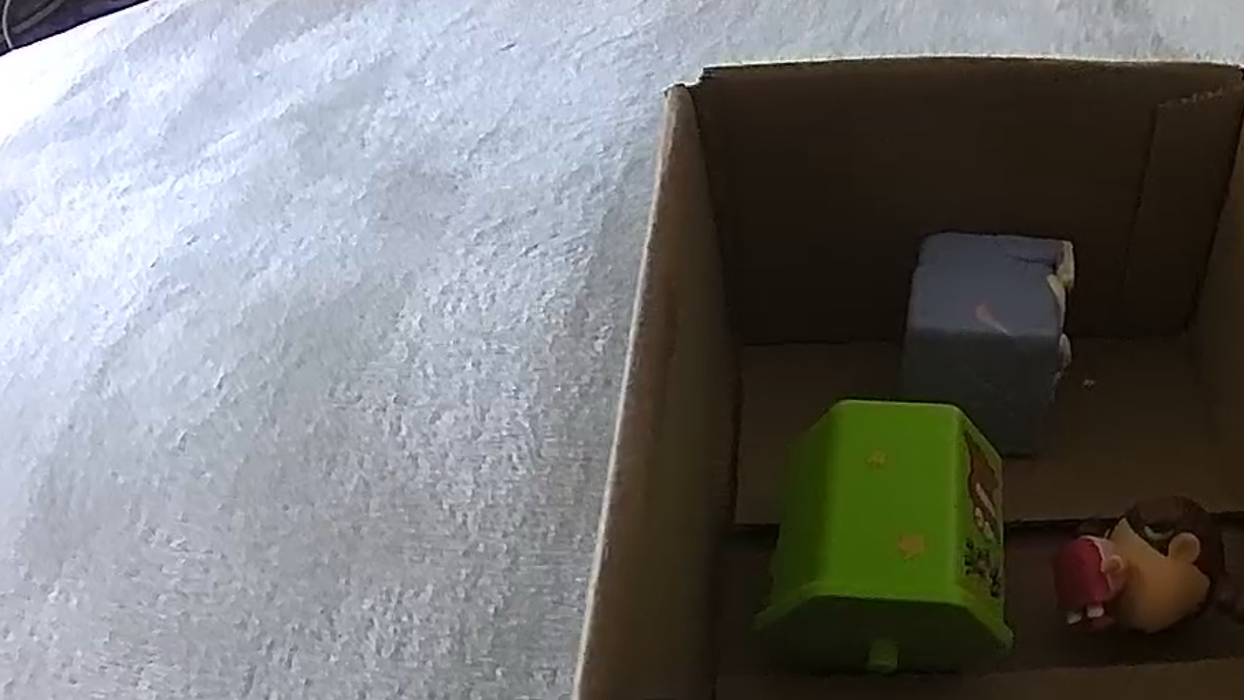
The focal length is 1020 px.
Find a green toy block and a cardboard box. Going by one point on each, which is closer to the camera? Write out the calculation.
Green toy block: at (885, 580), depth ≈ 18.2 cm
Cardboard box: at (1236, 376), depth ≈ 21.0 cm
Depths: 18.2 < 21.0
Closer to the camera: green toy block
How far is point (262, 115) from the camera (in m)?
0.507
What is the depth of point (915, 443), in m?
0.195
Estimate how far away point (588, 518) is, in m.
0.271
